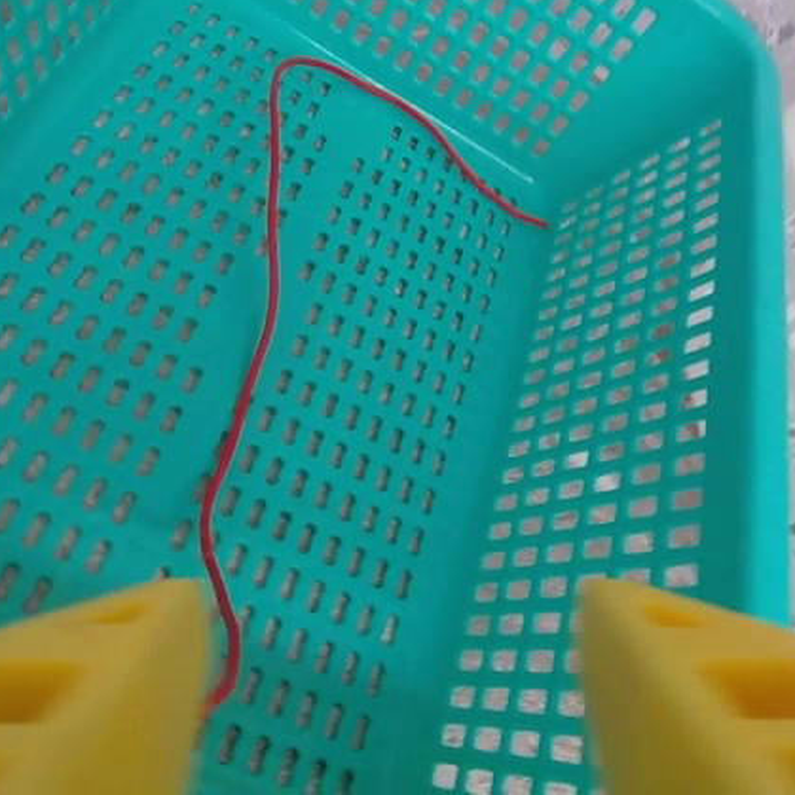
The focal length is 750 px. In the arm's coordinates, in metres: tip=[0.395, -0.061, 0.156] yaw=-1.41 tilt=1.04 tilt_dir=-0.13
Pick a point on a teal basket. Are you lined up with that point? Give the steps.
Teal basket: at (756, 321)
Going straight down, the gripper lands at: (169, 701)
Error right in the picture ≈ 0.131 m
Error up in the picture ≈ 0.095 m
Picture right, in the arm's axes = (cos(yaw), sin(yaw)) = (cos(-1.41), sin(-1.41)) = (0.160, -0.987)
Picture up, in the arm's axes = (-sin(yaw), cos(yaw)) = (0.987, 0.160)
Move = error right × picture right + error up × picture up = 0.131 × (0.160, -0.987) + 0.095 × (0.987, 0.160) = (0.115, -0.114) m
Target = tip + move = (0.395, -0.061) + (0.115, -0.114) = (0.510, -0.175) m
Length of the move = √(0.115² + (-0.114)²) = 0.162 m
Lined up (within 0.02 m)? 0.162 ≥ 0.02, so no
